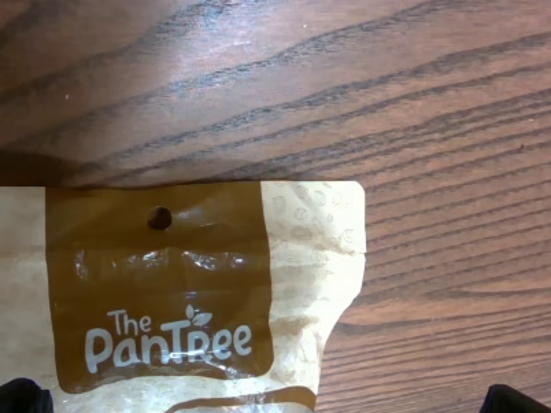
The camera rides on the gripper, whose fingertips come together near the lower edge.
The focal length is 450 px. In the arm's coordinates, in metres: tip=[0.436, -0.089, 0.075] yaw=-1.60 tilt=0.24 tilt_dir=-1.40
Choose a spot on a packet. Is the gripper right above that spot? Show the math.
Packet: pixel (155, 299)
Where the gripper would land: (216, 287)
Error right in the picture ≈ -0.019 m
Error up in the picture ≈ -0.002 m
Picture right, in the arm's axes = (cos(yaw), sin(yaw)) = (cos(-1.60), sin(-1.60)) = (-0.029, -1.000)
Picture up, in the arm's axes = (-sin(yaw), cos(yaw)) = (1.000, -0.029)
Move = error right × picture right + error up × picture up = -0.019 × (-0.029, -1.000) + (-0.002) × (1.000, -0.029) = (-0.001, 0.019) m
Goal = tip + move = (0.436, -0.089) + (-0.001, 0.019) = (0.435, -0.070) m
Length of the move = √((-0.001)² + 0.019²) = 0.019 m
Lined up (within 0.02 m)? 0.019 < 0.02, so yes
